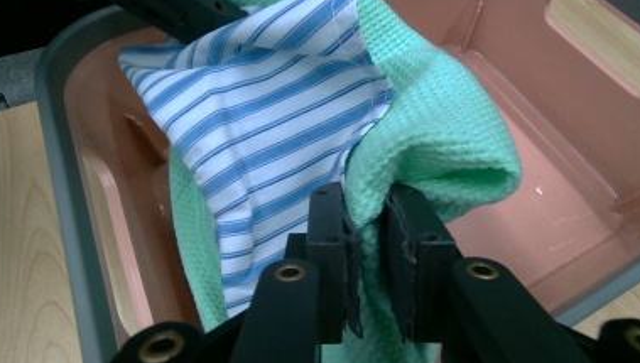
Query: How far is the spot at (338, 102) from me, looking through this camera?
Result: 4.1 inches.
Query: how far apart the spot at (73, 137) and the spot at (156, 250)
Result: 2.5 inches.
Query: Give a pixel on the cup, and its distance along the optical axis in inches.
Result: Not in this picture.
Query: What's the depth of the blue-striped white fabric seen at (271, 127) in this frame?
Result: 4.2 inches.
